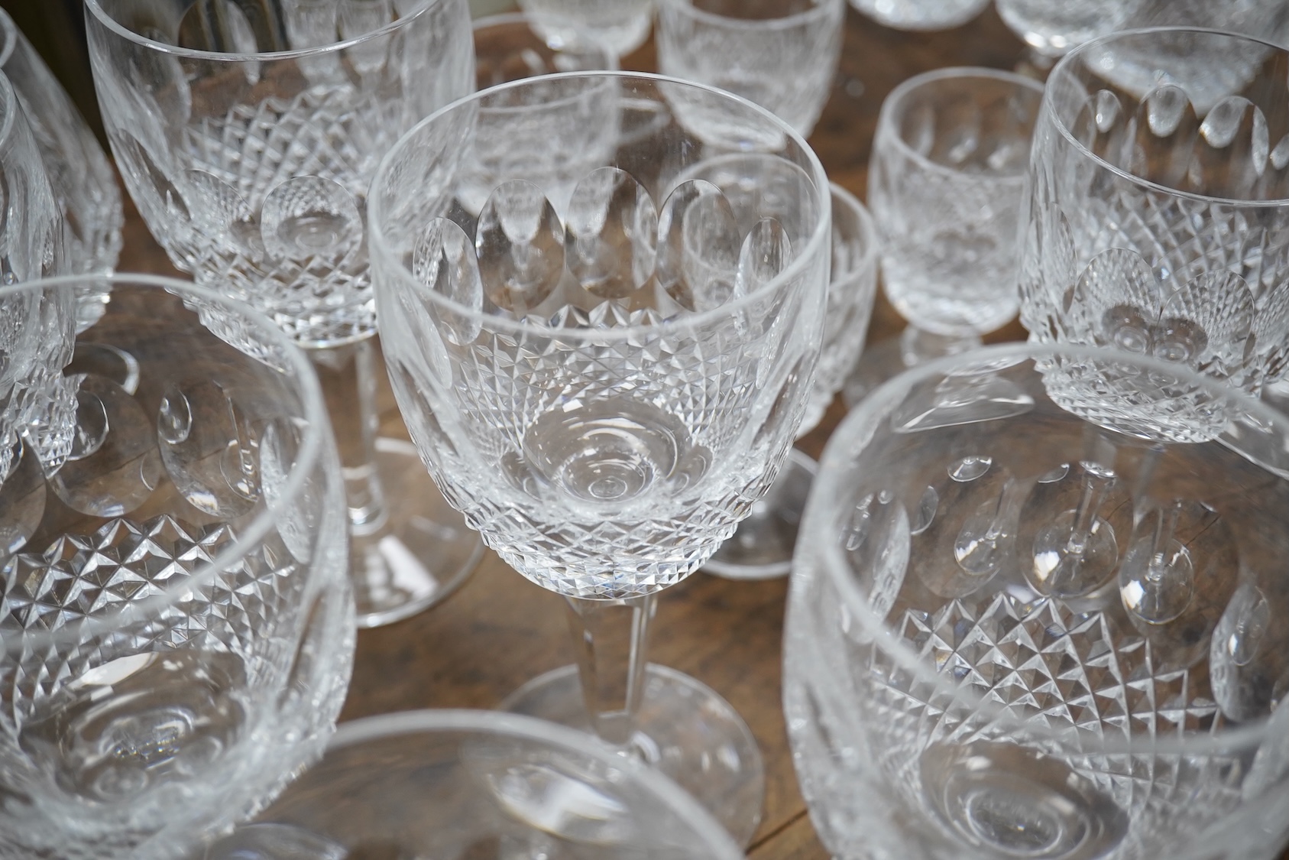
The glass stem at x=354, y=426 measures twelve millimetres across.
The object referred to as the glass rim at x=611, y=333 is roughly eighty-four millimetres long.
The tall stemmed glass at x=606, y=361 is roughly eighty-seven millimetres across.
